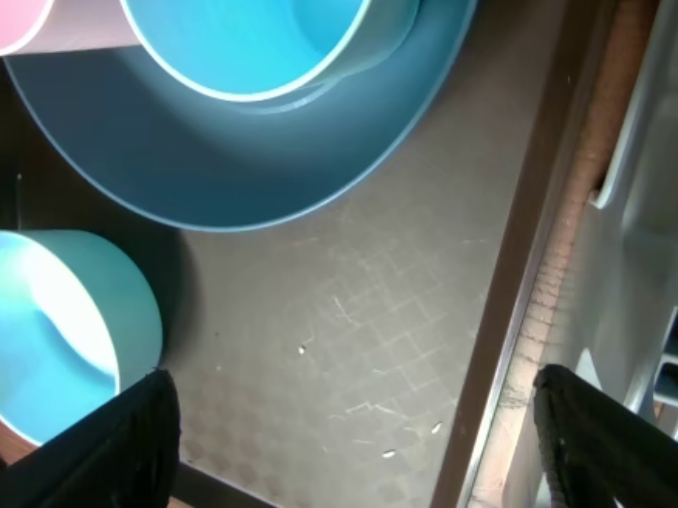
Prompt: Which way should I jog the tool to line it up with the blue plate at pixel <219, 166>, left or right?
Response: Left.

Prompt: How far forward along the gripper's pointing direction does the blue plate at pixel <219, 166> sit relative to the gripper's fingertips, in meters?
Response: 0.139 meters.

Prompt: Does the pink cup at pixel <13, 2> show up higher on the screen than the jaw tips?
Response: Yes.

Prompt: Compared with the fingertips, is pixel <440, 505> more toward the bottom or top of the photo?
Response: Bottom.

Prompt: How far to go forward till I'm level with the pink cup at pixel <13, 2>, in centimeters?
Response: 10.7 centimeters.

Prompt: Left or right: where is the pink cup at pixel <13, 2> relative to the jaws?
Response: Left.

